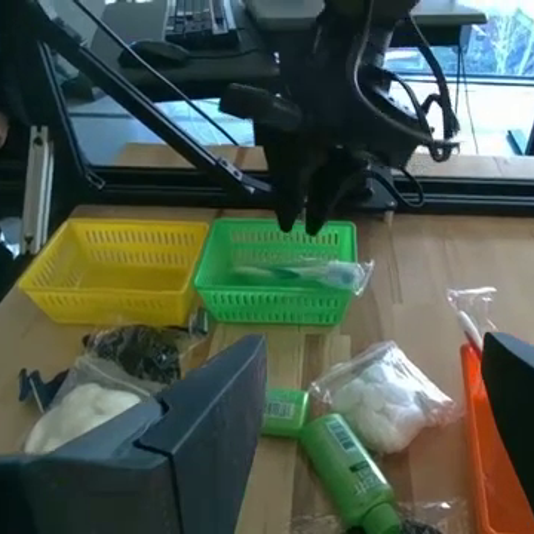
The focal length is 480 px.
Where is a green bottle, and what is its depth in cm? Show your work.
Location: (349, 473)
Edges: (328, 491), (375, 466)
Size in the image = sqrt((375 - 328)^2 + (491 - 466)^2) = 53 px
Actual size ≈ 3.7 cm
Depth = focal length * actual size / size in the image = 480 * 3.7 / 53 = 33.5 cm
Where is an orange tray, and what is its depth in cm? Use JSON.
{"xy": [503, 511], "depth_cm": 33.5}
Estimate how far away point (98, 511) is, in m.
0.043
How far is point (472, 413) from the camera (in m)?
0.339
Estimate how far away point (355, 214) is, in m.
0.627
